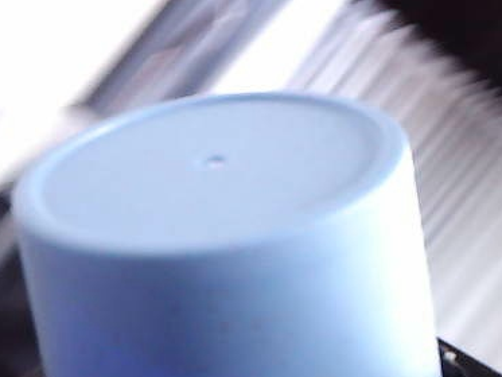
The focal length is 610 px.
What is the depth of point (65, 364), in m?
0.09
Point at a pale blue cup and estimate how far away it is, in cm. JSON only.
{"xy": [225, 263], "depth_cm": 7.6}
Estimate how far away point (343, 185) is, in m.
0.08
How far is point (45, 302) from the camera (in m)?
0.09
